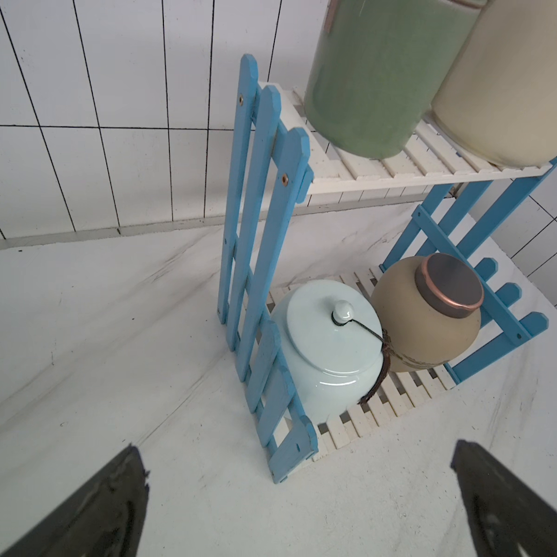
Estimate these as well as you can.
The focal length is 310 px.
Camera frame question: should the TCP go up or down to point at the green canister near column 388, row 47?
Up.

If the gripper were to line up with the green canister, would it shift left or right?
Right.

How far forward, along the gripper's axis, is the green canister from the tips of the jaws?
12.9 centimeters.

